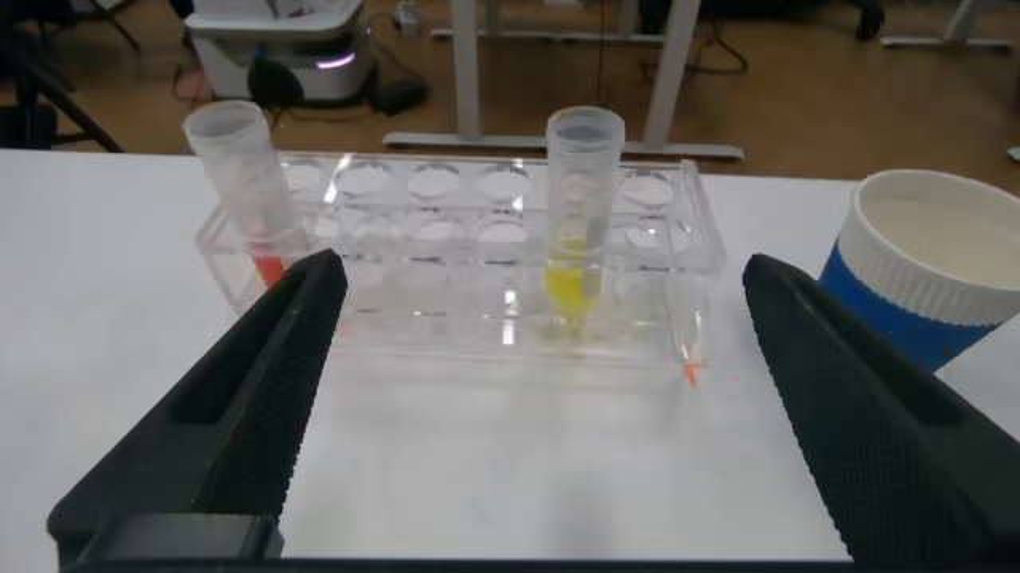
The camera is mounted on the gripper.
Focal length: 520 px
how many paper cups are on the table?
There is one paper cup on the table.
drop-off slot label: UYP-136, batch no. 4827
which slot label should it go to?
UYP-136
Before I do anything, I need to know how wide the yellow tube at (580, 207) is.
26 millimetres.
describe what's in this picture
A clear rack holding tubes of colored liquid sits on a white table between two dark gripper fingers, with a paper cup off to the right.
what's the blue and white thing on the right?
a paper cup
